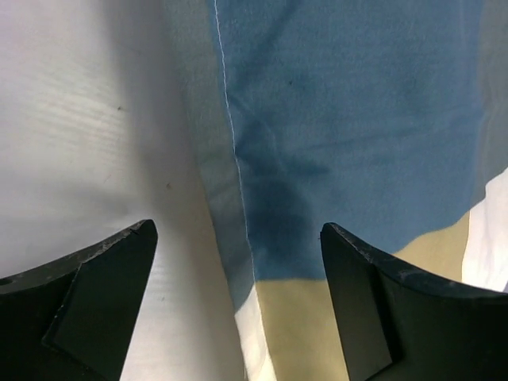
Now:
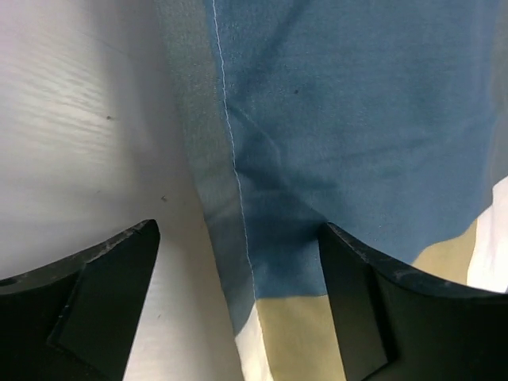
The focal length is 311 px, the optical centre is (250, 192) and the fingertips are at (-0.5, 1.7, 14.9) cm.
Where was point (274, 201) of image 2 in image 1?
[272, 185]
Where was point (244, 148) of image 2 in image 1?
[243, 135]
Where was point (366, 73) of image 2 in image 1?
[354, 66]
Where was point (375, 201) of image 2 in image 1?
[365, 186]
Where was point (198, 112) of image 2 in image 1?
[200, 100]
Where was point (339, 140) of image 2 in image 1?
[331, 127]
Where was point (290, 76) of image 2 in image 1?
[285, 68]
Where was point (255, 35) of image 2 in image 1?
[253, 31]
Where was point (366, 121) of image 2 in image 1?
[356, 111]
